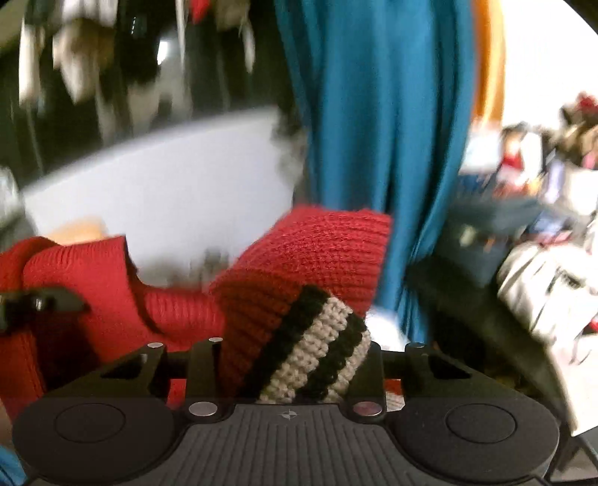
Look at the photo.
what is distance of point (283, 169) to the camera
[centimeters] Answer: Roughly 182.3 centimeters
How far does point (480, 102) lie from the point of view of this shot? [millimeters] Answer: Roughly 459 millimeters
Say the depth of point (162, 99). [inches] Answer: Roughly 57.1 inches
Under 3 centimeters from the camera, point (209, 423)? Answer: No
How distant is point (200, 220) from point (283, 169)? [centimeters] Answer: Roughly 67.4 centimeters
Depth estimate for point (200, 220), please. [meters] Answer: Roughly 1.890 meters
